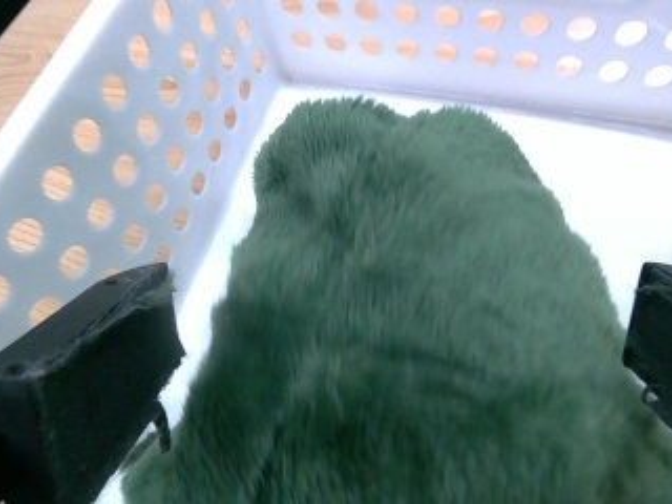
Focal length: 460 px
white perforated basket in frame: yes
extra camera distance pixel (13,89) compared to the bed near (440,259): no bed in view
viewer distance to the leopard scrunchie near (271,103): can't see any leopard scrunchie
